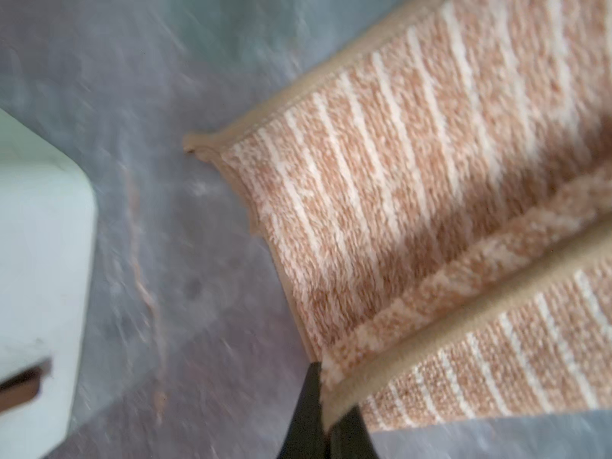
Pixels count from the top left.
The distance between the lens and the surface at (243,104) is 12.2cm.
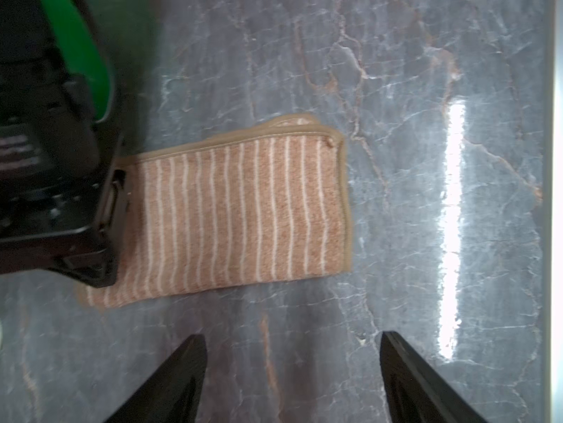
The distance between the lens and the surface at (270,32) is 21.7cm.
